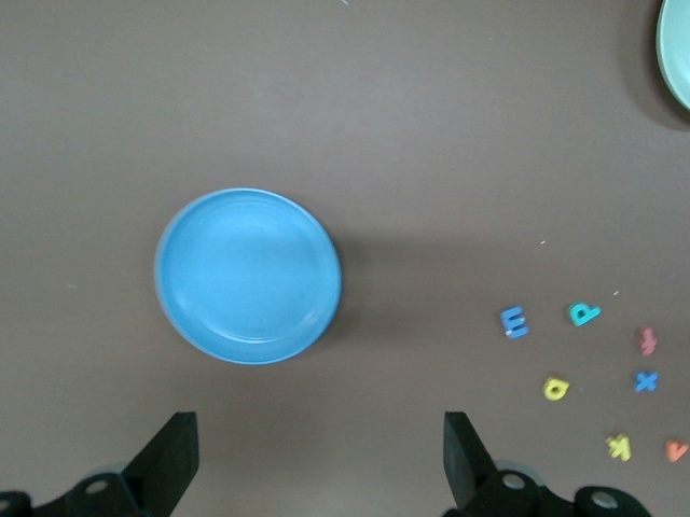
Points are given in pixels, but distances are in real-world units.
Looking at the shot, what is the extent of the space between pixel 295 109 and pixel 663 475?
0.649 meters

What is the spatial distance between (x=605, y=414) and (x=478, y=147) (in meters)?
0.372

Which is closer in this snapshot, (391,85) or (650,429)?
(391,85)

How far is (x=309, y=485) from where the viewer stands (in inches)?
21.26

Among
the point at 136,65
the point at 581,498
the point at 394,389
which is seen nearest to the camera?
the point at 581,498

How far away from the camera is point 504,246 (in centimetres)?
47.2

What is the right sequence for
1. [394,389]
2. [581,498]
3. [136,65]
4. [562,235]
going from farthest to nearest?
1. [394,389]
2. [562,235]
3. [136,65]
4. [581,498]

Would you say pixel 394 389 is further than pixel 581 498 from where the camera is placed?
Yes

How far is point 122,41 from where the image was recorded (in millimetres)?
422

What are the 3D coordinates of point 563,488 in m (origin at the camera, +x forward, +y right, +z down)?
(0.545, 0.283, 0.297)

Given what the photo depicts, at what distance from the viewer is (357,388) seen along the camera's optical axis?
50.9 cm

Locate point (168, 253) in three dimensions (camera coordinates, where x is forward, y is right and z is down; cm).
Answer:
(45.0, -19.4, -1.0)

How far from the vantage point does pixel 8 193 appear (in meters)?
0.455

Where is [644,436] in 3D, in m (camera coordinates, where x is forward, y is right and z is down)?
(0.529, 0.378, 0.222)

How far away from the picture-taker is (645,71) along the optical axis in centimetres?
43.3

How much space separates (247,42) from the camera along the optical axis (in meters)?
0.424

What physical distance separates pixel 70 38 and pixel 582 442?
0.749 meters

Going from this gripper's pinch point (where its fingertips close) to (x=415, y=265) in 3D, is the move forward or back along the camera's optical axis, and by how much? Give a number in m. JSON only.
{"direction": "forward", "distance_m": 0.312}

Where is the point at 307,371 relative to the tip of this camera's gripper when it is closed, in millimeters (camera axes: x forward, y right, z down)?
(340, -39, 68)

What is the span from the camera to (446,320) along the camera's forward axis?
491 mm

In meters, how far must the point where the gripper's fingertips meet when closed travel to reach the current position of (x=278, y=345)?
0.322

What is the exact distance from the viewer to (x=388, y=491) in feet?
1.782

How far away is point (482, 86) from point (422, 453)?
1.450ft

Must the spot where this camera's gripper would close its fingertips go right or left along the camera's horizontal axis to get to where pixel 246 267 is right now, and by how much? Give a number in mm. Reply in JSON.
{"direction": "left", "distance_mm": 104}

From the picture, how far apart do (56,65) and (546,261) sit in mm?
566

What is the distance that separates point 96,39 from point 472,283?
476 mm

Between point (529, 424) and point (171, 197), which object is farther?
point (529, 424)
